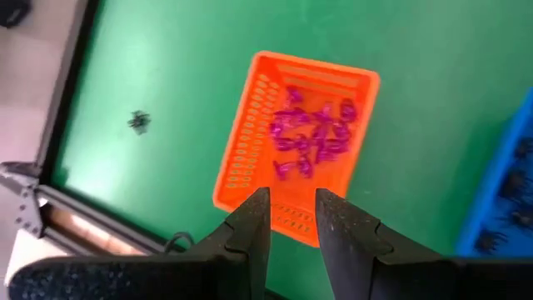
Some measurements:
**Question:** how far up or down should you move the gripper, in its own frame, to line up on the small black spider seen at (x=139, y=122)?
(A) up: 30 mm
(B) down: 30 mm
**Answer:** B

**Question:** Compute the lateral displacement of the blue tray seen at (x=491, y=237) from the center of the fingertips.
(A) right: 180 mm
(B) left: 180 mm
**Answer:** A

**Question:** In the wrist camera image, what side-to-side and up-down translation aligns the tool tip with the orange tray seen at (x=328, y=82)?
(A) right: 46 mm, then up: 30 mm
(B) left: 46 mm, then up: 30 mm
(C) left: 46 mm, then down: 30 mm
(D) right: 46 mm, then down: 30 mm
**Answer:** A

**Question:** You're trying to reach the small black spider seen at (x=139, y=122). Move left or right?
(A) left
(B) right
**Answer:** A

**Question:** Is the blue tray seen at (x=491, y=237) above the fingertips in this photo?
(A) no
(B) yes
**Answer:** A

